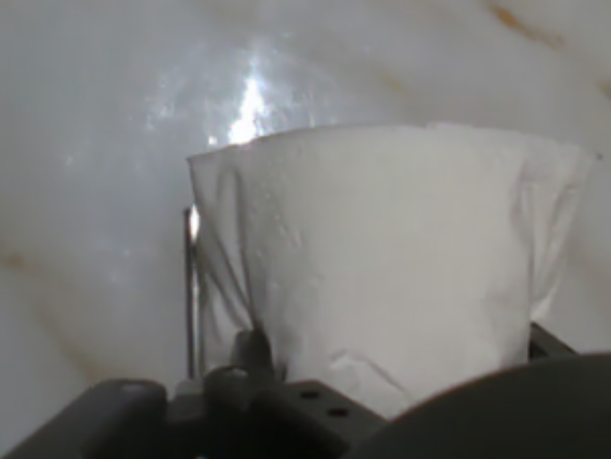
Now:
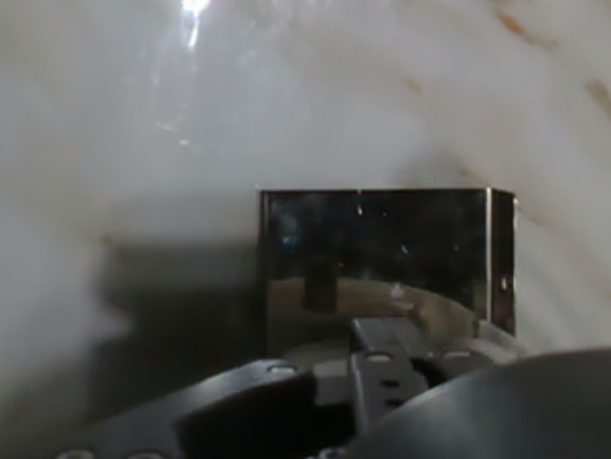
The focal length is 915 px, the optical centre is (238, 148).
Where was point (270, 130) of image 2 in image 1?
[222, 135]
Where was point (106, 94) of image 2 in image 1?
[28, 90]
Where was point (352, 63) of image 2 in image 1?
[318, 59]
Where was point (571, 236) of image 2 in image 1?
[595, 270]
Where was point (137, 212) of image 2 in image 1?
[57, 230]
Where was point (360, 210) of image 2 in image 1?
hidden
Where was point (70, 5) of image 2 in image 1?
out of view
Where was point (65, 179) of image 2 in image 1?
out of view
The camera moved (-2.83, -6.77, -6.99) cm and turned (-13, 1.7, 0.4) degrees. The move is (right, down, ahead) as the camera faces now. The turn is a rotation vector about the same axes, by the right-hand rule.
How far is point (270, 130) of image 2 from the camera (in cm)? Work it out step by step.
Same point in image 1: (222, 135)
Lens distortion: small
With the camera's turn undone = (222, 135) rotated by (13, -1.7, -0.4) degrees = (193, -77)
Parallax in y = -77 - 130 = -207 px
Pixels from centre = -77 - 148 = -225 px
Depth = (focal length * move down - pixels from centre * move ahead) / parallax = (915 * (-6.77) - (-225) * (-6.99)) / (-207) = (-6194.55 - 1572.75) / (-207) = -7767.3 / (-207) = 37.5 cm
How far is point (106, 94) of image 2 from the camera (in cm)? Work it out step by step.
Same point in image 1: (28, 90)
Lens distortion: small
With the camera's turn undone = (28, 90) rotated by (13, -1.7, -0.4) degrees = (-11, -125)
Parallax in y = -125 - 94 = -219 px
Pixels from centre = -125 - 148 = -273 px
Depth = (focal length * move down - pixels from centre * move ahead) / parallax = (915 * (-6.77) - (-273) * (-6.99)) / (-219) = (-6194.55 - 1908.27) / (-219) = -8102.82 / (-219) = 37.0 cm
